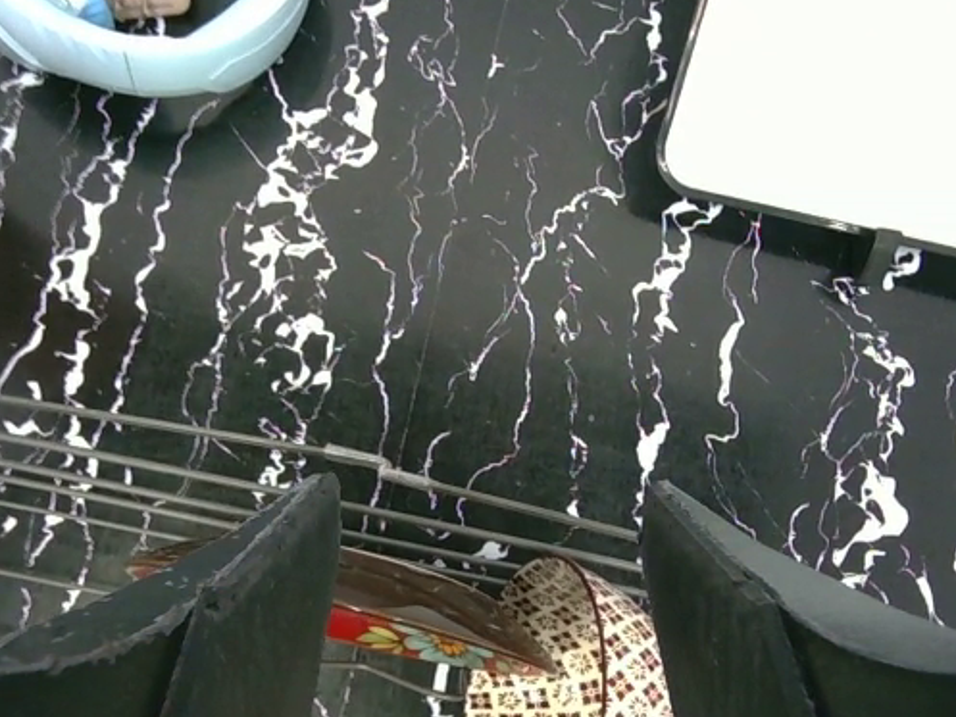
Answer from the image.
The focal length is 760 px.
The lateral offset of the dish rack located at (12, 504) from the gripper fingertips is 24 centimeters left.
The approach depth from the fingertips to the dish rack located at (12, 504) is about 12 centimeters.
